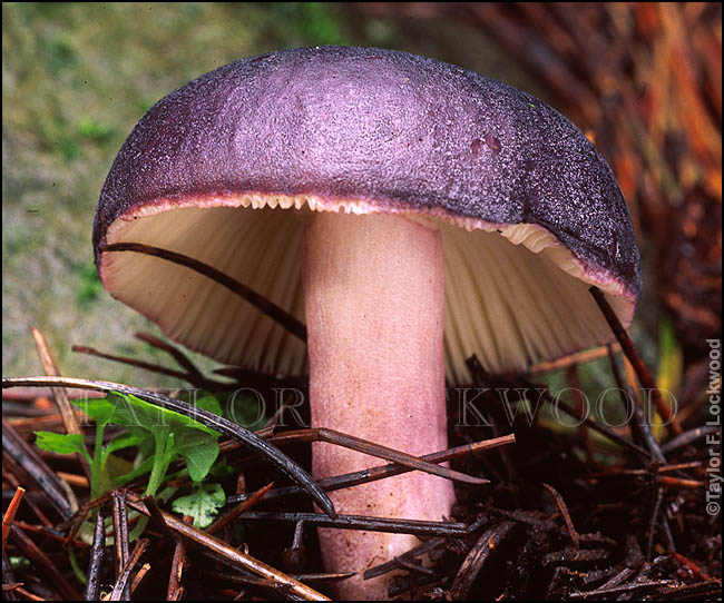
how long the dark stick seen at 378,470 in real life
4.3 centimeters
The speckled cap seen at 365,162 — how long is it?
7.2 centimeters
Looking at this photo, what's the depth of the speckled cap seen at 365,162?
13.5 centimeters
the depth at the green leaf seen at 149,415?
15.2 centimeters
